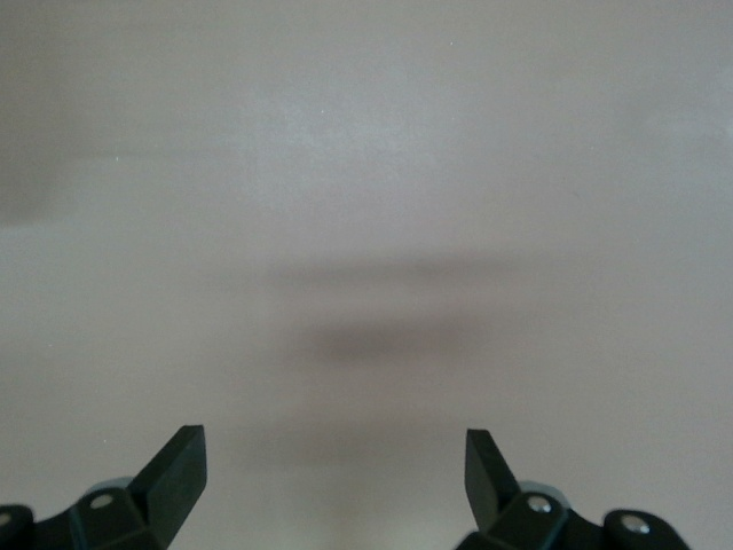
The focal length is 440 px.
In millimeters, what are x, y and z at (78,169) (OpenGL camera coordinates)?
(-332, 123, -500)

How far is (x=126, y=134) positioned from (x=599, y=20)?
537mm

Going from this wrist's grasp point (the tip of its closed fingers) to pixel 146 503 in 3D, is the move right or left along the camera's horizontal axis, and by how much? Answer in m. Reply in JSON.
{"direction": "left", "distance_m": 0.047}

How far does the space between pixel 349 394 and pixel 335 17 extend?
43.3 cm

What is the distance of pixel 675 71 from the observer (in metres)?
0.49

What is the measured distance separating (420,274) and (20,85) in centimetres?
49.3

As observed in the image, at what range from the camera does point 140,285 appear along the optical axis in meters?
0.53

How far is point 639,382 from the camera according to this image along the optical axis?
55.3cm

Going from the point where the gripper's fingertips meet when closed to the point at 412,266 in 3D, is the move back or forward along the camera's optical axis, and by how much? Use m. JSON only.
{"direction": "forward", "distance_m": 0.361}

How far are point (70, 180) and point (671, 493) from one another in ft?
2.78

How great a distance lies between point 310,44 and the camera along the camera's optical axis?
479mm

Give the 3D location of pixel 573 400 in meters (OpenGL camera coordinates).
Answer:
(0.258, -0.156, -0.557)

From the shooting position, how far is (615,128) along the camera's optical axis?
49.8 centimetres

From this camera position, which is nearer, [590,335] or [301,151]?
[301,151]

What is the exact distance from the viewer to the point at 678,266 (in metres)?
0.53

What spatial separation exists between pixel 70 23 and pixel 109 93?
7.8 centimetres

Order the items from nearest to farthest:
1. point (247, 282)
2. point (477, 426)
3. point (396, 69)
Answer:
1. point (396, 69)
2. point (247, 282)
3. point (477, 426)

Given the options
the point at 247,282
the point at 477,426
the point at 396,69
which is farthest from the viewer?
the point at 477,426

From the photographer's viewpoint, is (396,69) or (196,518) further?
(196,518)

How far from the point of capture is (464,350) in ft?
1.78

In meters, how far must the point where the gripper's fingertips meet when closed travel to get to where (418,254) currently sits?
0.37

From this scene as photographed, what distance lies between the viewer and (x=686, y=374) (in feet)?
1.81

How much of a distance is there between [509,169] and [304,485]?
0.47 metres

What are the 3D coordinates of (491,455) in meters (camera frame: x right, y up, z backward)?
(0.035, -0.051, -0.127)

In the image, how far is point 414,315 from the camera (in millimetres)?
535

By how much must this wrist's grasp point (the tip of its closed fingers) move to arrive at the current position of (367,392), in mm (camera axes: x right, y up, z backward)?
(8, -84, -388)

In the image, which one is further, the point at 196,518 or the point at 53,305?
the point at 196,518
